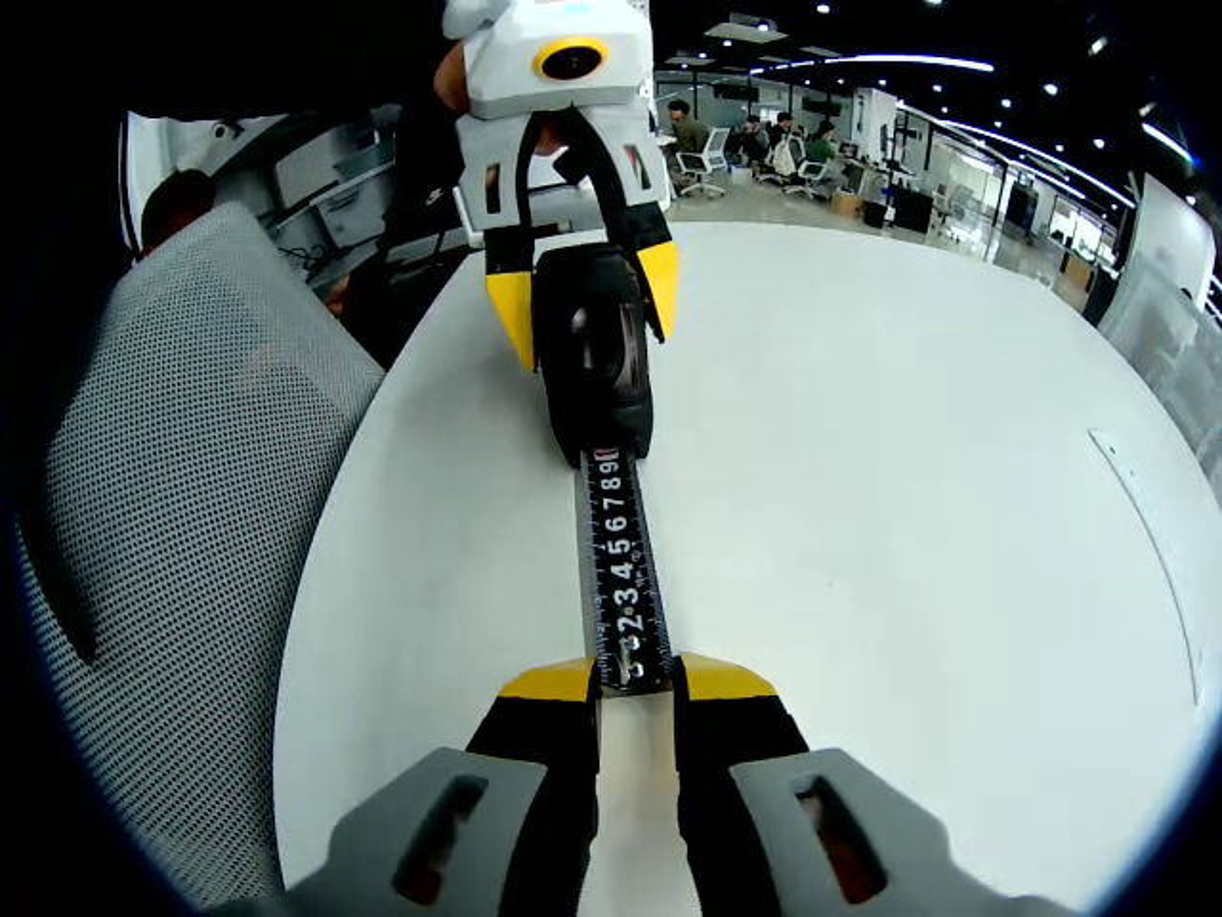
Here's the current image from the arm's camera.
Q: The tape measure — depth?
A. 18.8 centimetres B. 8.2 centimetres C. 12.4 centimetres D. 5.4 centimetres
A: C
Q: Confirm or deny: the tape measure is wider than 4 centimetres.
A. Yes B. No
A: B
